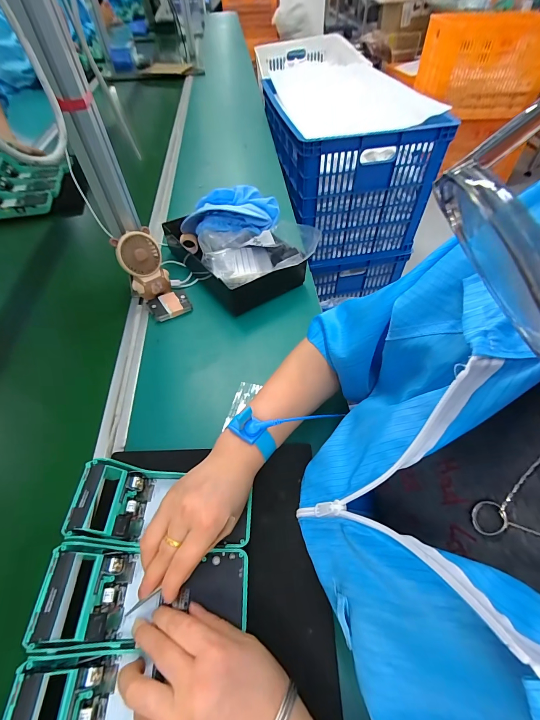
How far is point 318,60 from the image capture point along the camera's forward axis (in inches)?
67.59

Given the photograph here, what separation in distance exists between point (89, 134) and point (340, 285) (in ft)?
3.262

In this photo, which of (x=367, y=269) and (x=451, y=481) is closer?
(x=451, y=481)

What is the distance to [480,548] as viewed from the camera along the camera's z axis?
0.562ft

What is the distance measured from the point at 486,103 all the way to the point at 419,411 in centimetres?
250.6

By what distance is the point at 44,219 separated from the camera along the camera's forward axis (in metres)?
0.786

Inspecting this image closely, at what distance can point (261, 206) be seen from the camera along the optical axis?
1.988ft

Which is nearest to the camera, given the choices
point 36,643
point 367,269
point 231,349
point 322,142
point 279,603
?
point 36,643

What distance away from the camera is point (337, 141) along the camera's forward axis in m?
0.897

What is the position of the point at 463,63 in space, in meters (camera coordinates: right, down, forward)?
(1.040, -1.556, 1.842)

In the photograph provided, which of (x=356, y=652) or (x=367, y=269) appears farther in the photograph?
(x=367, y=269)

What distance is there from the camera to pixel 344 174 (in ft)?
3.238

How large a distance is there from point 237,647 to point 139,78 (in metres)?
2.032

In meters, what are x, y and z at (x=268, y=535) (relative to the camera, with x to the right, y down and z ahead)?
(0.000, 0.187, 0.313)

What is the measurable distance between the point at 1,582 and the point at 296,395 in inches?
26.68

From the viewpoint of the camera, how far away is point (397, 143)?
3.092 ft

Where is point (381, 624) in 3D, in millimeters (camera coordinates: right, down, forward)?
(72, 169, 182)

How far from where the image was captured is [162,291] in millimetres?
561

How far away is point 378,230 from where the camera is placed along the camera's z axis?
1149 mm

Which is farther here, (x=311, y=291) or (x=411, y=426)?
(x=311, y=291)

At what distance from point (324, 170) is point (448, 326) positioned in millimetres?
895

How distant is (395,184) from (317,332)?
0.899m

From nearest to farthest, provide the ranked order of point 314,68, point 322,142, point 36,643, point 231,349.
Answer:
1. point 36,643
2. point 231,349
3. point 322,142
4. point 314,68
